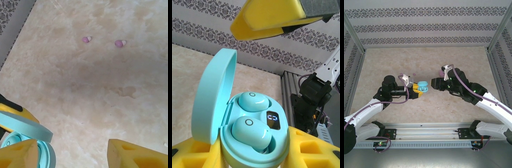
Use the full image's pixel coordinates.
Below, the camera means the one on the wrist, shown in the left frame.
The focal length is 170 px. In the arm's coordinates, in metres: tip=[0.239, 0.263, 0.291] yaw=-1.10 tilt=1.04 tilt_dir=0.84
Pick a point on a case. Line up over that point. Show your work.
Case: pixel (43, 161)
Going straight down, the gripper lands at: (154, 164)
Error right in the image ≈ -0.048 m
Error up in the image ≈ -0.005 m
Image right, in the arm's axes = (cos(yaw), sin(yaw)) = (cos(-1.10), sin(-1.10)) = (0.454, -0.891)
Image up, in the arm's axes = (-sin(yaw), cos(yaw)) = (0.891, 0.454)
Move = error right · image right + error up · image up = -0.048 · (0.454, -0.891) + (-0.005) · (0.891, 0.454) = (-0.026, 0.040) m
Goal = tip + move = (0.239, 0.263) + (-0.026, 0.040) = (0.213, 0.303) m
Length of the move = √((-0.026)² + 0.040²) = 0.048 m
Lined up to begin with (within 0.02 m)? 0.048 ≥ 0.02, so no
